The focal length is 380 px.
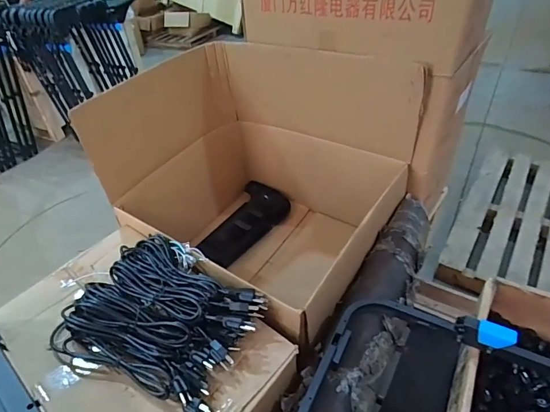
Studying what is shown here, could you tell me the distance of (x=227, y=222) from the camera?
121.3 cm

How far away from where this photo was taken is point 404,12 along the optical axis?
0.826 metres

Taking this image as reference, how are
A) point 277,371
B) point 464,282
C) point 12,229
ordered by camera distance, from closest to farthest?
point 277,371 → point 464,282 → point 12,229

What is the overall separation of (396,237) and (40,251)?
2.086m

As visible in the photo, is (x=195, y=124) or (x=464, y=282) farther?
(x=464, y=282)

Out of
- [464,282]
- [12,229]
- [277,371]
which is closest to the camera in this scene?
[277,371]

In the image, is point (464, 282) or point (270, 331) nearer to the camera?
point (270, 331)

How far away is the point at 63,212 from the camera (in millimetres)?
2364

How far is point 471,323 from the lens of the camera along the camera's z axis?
26.94 inches

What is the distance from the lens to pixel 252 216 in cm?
122.4

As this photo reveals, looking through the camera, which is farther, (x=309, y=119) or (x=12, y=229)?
(x=12, y=229)

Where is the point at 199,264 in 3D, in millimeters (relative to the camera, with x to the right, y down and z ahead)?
(-160, 123, 789)

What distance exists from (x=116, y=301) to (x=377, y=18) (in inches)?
31.93

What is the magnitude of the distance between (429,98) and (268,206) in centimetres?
56.6

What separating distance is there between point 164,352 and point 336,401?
1.002ft

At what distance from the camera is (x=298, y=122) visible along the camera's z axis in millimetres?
1166

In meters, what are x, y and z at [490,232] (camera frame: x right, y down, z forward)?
(1.114, 0.140, 2.101)

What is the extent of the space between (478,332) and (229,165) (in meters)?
0.834

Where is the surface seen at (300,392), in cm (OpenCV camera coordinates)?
(4.2, 32.2, 66.3)

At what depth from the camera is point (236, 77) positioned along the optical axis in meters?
1.139

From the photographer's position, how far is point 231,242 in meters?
1.181

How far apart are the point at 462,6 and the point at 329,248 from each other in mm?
659

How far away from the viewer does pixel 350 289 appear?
0.857 metres
